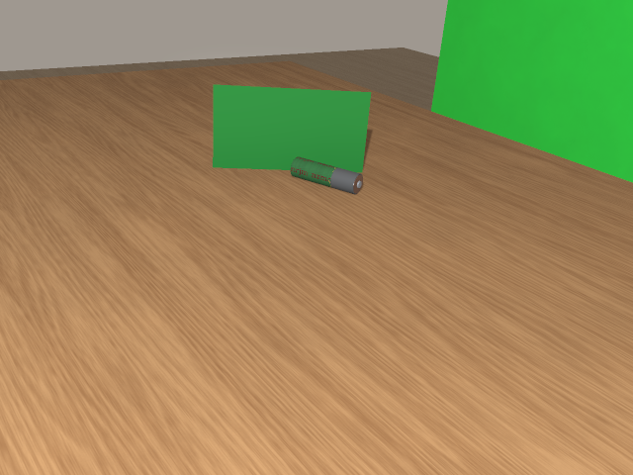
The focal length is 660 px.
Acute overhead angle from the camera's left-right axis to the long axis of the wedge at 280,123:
6°
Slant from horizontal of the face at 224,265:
0°
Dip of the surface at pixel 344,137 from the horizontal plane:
90°
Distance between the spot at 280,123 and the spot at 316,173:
4.6 cm
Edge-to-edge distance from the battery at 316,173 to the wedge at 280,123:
0.6 cm
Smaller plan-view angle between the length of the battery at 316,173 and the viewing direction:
61°
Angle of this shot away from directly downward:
64°
